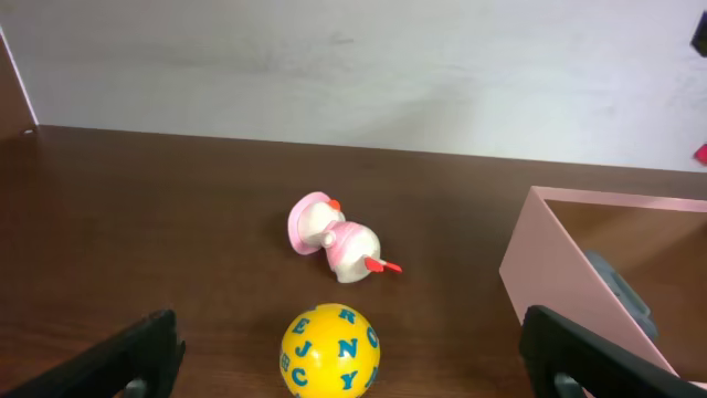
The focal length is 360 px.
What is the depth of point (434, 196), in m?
0.496
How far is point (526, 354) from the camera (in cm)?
9.4
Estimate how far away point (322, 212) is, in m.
0.357
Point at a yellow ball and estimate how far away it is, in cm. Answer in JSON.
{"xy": [329, 353], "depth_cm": 22.2}
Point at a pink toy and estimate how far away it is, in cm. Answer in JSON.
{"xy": [320, 228], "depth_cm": 35.0}
